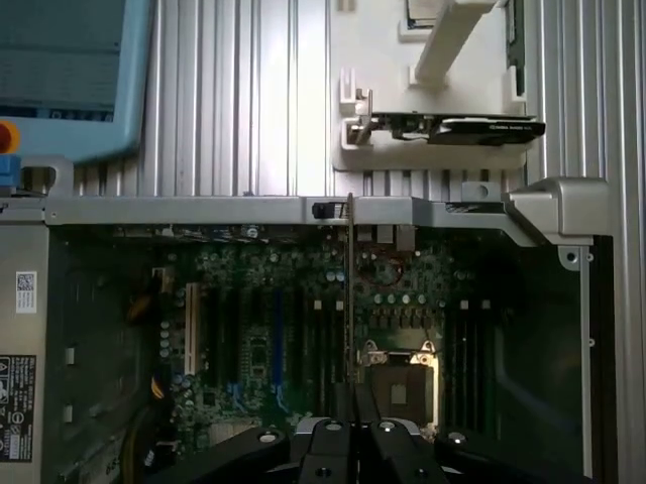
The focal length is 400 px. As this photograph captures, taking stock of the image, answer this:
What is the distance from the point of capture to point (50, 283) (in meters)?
0.247

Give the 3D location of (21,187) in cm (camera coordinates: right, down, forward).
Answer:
(-21.1, -4.2, 27.5)

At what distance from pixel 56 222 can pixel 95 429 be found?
0.529ft

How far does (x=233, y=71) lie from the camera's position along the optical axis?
0.412 metres

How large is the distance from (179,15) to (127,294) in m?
0.298

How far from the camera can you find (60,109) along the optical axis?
1.260ft

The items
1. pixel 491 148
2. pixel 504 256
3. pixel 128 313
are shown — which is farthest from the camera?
pixel 491 148

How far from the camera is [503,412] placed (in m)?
0.365

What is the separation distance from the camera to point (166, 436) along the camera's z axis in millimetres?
380

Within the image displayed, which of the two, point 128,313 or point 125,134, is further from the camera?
point 125,134

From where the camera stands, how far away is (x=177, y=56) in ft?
1.360

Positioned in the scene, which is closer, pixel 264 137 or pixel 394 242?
pixel 394 242

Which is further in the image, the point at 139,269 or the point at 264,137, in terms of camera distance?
the point at 264,137

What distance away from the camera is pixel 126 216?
24.0cm

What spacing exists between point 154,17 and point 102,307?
311mm

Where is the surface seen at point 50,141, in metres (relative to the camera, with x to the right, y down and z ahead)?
(-0.259, -0.100, 0.376)

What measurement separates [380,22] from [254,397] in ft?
1.310

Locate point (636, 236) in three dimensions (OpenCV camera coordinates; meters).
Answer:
(0.317, -0.010, 0.396)

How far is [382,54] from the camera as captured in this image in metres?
0.405

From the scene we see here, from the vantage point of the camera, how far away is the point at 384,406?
1.248 ft

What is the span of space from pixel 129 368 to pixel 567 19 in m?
0.550

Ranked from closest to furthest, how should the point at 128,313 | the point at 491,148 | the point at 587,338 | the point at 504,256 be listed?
the point at 587,338
the point at 128,313
the point at 504,256
the point at 491,148

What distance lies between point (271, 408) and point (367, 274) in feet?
0.527
